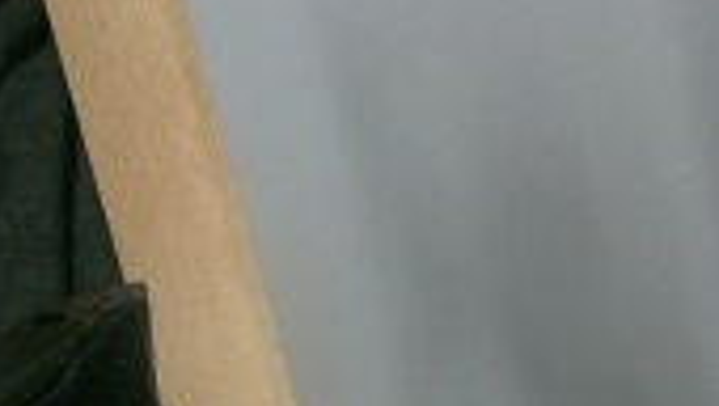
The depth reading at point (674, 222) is 15.7 centimeters.
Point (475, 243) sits 16.4 centimeters from the camera.
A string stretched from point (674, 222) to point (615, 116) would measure 2.1 centimeters.
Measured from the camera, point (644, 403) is 15.8 centimeters away.
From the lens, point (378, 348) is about 16.7 centimeters away.
